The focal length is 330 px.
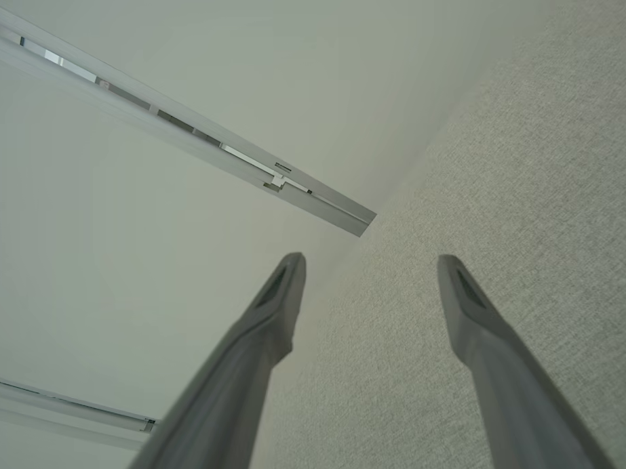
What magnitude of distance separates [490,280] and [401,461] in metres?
0.131

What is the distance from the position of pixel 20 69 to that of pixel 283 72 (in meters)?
0.458

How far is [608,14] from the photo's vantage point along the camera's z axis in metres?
0.211

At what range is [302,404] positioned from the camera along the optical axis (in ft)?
1.233

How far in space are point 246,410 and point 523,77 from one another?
33.5cm

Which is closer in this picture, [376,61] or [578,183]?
[578,183]

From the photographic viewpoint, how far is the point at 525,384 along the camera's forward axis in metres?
0.060

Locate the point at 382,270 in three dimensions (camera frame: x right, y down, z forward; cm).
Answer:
(7.3, 3.7, 34.3)

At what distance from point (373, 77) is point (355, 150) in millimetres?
144

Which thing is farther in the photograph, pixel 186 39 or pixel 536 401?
pixel 186 39

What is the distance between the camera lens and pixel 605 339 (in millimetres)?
131

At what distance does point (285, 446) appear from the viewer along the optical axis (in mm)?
370

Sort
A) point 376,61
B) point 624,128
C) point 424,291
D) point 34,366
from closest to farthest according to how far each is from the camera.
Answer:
point 624,128 < point 424,291 < point 376,61 < point 34,366

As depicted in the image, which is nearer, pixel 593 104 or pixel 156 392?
pixel 593 104

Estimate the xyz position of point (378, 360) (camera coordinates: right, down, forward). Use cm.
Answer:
(5.5, 10.6, 27.6)

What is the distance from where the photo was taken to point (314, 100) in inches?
25.83

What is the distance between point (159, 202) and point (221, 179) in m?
0.148

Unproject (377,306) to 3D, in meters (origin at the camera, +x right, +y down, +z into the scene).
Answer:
(0.062, 0.069, 0.317)

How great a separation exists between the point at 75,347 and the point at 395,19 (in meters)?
1.139

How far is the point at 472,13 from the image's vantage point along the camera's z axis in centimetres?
55.8

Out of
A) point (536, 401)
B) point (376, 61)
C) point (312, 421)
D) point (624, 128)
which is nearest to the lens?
point (536, 401)

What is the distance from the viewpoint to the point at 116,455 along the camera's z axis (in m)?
1.108

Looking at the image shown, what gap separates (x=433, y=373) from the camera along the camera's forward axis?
0.215 metres
